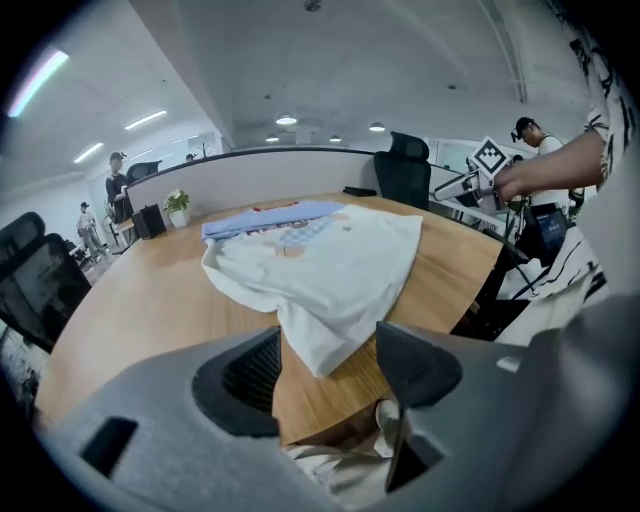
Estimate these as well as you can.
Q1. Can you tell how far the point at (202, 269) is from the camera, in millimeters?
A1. 239mm

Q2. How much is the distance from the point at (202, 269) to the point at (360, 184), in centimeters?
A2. 93.8cm

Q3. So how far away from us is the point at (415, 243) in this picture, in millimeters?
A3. 302mm

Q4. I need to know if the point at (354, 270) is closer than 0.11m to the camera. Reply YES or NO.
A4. NO

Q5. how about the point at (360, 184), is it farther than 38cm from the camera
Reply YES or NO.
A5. YES

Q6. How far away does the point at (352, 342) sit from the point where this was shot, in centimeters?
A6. 13.7cm

